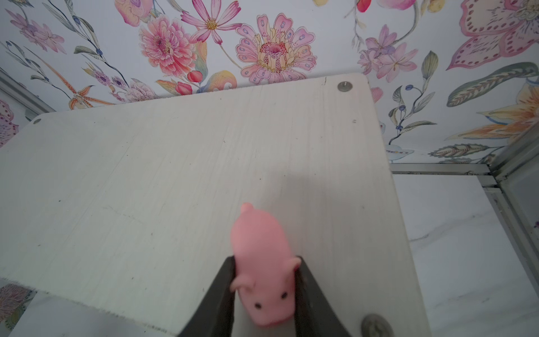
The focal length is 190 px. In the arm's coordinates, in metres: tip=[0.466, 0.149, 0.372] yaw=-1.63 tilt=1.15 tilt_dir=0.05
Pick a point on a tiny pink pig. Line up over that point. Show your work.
Tiny pink pig: at (261, 248)
Where the gripper would land: (264, 268)
Gap right in the picture ~ 0.002 m
Gap up in the picture ~ 0.006 m
Picture right, in the arm's axes = (cos(yaw), sin(yaw)) = (cos(-1.63), sin(-1.63)) = (-0.059, -0.998)
Picture up, in the arm's axes = (-sin(yaw), cos(yaw)) = (0.998, -0.059)
Move = gap right * picture right + gap up * picture up = 0.002 * (-0.059, -0.998) + 0.006 * (0.998, -0.059) = (0.006, -0.002) m
Target = tip + move = (0.466, 0.149) + (0.006, -0.002) = (0.472, 0.147) m
Length of the move = sqrt(0.006**2 + (-0.002)**2) = 0.006 m
Lined up before moving (within 0.02 m)? 0.006 < 0.02, so yes
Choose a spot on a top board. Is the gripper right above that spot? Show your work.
Top board: at (175, 189)
Where the gripper would land: (264, 268)
Gap right in the picture ~ -0.077 m
Gap up in the picture ~ 0.059 m
Picture right, in the arm's axes = (cos(yaw), sin(yaw)) = (cos(-1.63), sin(-1.63)) = (-0.059, -0.998)
Picture up, in the arm's axes = (-sin(yaw), cos(yaw)) = (0.998, -0.059)
Move = gap right * picture right + gap up * picture up = -0.077 * (-0.059, -0.998) + 0.059 * (0.998, -0.059) = (0.063, 0.073) m
Target = tip + move = (0.466, 0.149) + (0.063, 0.073) = (0.529, 0.222) m
Length of the move = sqrt(0.063**2 + 0.073**2) = 0.096 m
Lined up (within 0.02 m)? 0.096 >= 0.02, so no
